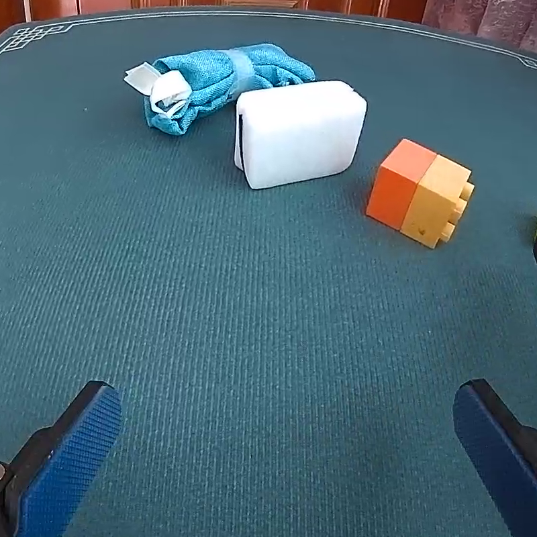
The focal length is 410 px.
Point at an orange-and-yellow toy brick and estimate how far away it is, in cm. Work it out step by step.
Pixel: (422, 190)
Endpoints: (377, 172), (461, 214)
Span in pixels = sqrt((461 - 377)**2 + (214 - 172)**2) = 94 px
Actual span ~ 4.2 cm
Distance from the camera = focal length * actual span / span in pixels = 410 * 4.2 / 94 = 18.3 cm
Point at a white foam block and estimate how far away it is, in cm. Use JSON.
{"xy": [295, 133], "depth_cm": 18.4}
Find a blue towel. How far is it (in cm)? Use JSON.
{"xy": [217, 76], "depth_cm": 21.4}
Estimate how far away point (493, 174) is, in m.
0.24
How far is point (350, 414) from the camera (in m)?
0.14
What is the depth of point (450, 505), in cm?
11.6
